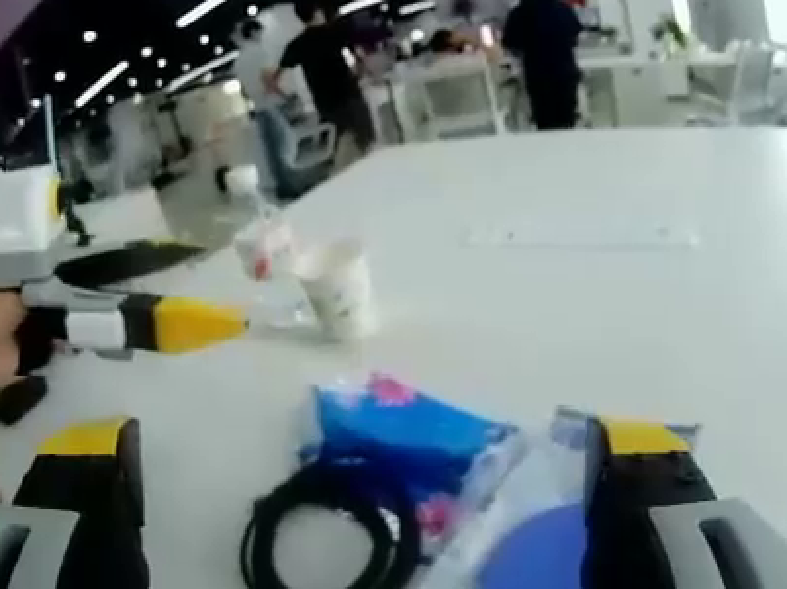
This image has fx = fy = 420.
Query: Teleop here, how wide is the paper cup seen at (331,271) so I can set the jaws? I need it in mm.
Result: 59 mm
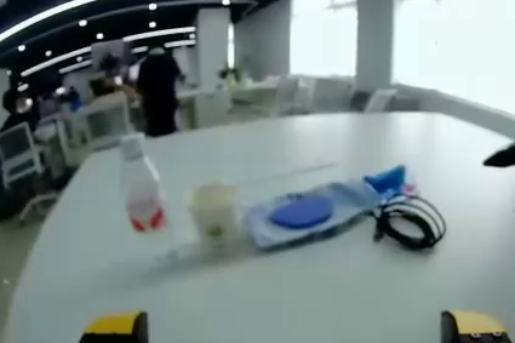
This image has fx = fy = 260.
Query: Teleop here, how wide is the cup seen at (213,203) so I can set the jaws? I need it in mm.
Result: 56 mm
